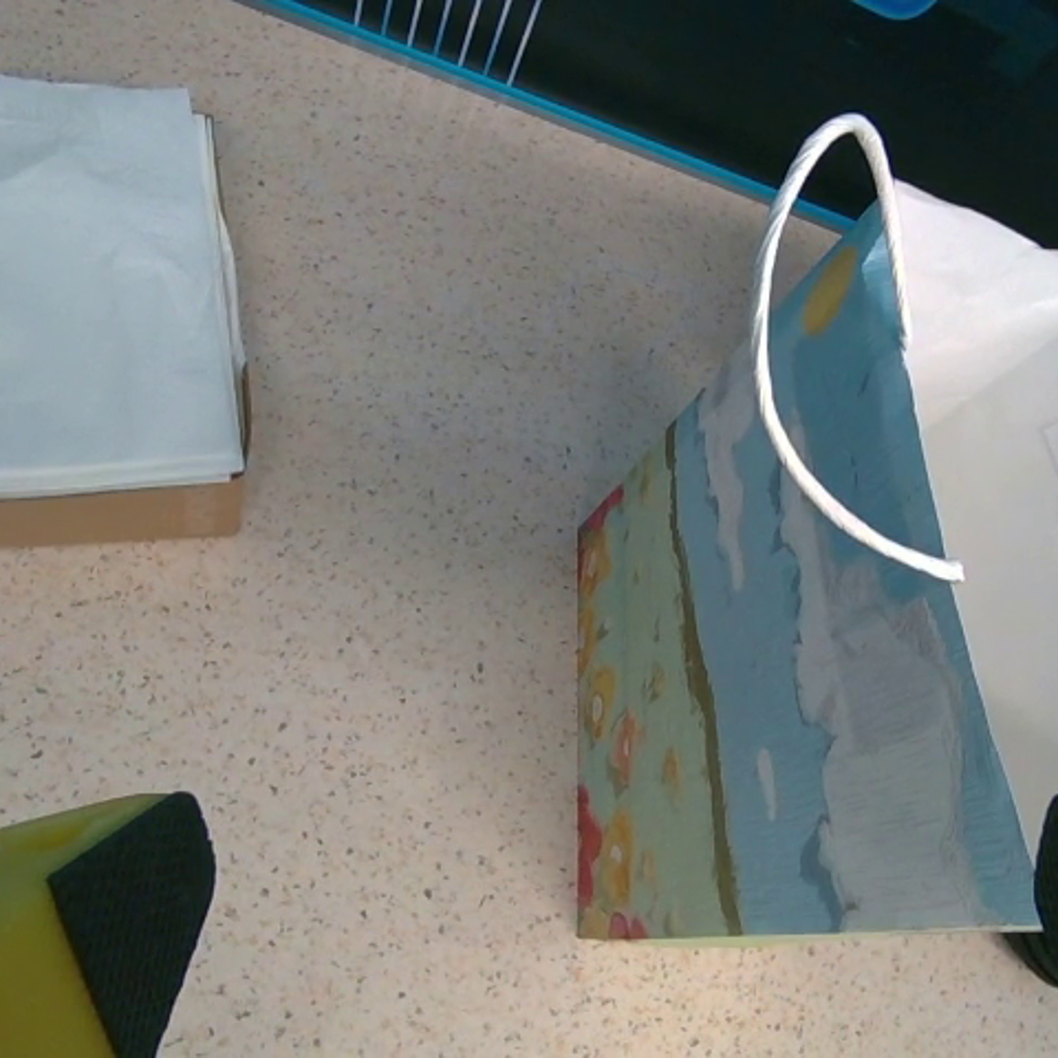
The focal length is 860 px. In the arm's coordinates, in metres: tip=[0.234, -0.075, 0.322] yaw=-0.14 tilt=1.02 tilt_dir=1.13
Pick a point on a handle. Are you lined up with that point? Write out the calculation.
Handle: pixel (871, 541)
Going straight down, the gripper lands at: (299, 930)
Offset right in the image ≈ 0.077 m
Offset up in the image ≈ 0.070 m
Image right, in the arm's axes = (cos(yaw), sin(yaw)) = (cos(-0.14), sin(-0.14)) = (0.990, -0.140)
Image up, in the arm's axes = (-sin(yaw), cos(yaw)) = (0.140, 0.990)
Move = offset right × image right + offset up × image up = 0.077 × (0.990, -0.140) + 0.070 × (0.140, 0.990) = (0.086, 0.059) m
Target = tip + move = (0.234, -0.075) + (0.086, 0.059) = (0.320, -0.016) m
Distance to move = √(0.086² + 0.059²) = 0.104 m
Lined up (within 0.02 m)? 0.104 ≥ 0.02, so no
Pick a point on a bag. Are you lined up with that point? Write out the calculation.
Bag: pixel (838, 726)
Going straight down, the gripper lands at: (299, 930)
Offset right in the image ≈ 0.112 m
Offset up in the image ≈ 0.048 m
Image right, in the arm's axes = (cos(yaw), sin(yaw)) = (cos(-0.14), sin(-0.14)) = (0.990, -0.140)
Image up, in the arm's axes = (-sin(yaw), cos(yaw)) = (0.140, 0.990)
Move = offset right × image right + offset up × image up = 0.112 × (0.990, -0.140) + 0.048 × (0.140, 0.990) = (0.118, 0.032) m
Target = tip + move = (0.234, -0.075) + (0.118, 0.032) = (0.352, -0.043) m
Distance to move = √(0.118² + 0.032²) = 0.122 m
Lined up (within 0.02 m)? 0.122 ≥ 0.02, so no
